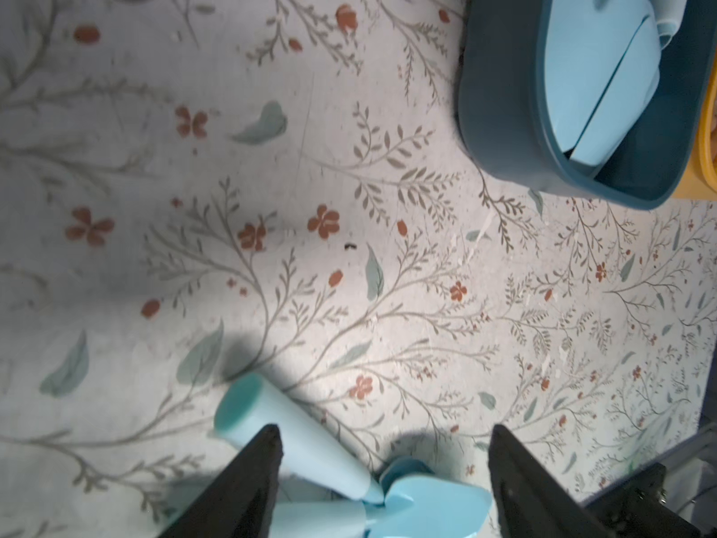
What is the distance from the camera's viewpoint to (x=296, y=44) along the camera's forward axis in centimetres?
14.2

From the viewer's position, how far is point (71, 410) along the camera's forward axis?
0.13 metres

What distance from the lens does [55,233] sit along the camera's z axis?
122mm

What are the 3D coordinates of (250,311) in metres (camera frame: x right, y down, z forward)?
(-0.052, 0.020, 0.153)

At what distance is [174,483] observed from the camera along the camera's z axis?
15.1 cm

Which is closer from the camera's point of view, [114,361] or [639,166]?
[114,361]

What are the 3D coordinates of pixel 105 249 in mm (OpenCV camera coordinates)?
(-99, -7, 128)

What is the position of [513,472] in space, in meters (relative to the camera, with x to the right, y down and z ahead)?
(0.040, 0.049, 0.074)

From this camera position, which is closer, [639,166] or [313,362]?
[313,362]

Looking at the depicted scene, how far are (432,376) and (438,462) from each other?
0.222ft

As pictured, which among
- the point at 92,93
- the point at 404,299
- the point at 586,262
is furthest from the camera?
the point at 586,262

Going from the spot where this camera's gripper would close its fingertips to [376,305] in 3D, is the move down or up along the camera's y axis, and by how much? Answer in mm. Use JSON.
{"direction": "up", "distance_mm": 30}

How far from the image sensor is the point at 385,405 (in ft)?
0.64

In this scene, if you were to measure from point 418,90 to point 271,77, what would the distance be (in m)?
0.08

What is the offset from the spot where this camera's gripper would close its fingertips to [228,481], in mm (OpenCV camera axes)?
(-38, -4, -22)

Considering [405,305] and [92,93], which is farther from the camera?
[405,305]

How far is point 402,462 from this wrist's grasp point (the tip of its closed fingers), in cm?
12.5

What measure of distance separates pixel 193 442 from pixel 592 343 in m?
0.34

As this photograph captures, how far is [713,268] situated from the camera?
0.39 m

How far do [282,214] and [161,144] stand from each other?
2.08 inches

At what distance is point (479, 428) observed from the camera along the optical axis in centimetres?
23.5

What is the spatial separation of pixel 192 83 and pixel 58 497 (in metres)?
0.17

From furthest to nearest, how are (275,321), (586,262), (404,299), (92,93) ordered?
(586,262) > (404,299) > (275,321) > (92,93)

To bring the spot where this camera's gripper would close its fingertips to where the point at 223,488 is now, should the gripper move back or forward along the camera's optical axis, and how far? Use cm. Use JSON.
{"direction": "back", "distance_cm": 2.4}

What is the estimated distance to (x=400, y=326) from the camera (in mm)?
190

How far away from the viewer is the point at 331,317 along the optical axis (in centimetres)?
17.0

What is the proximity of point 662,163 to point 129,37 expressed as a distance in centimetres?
29.7
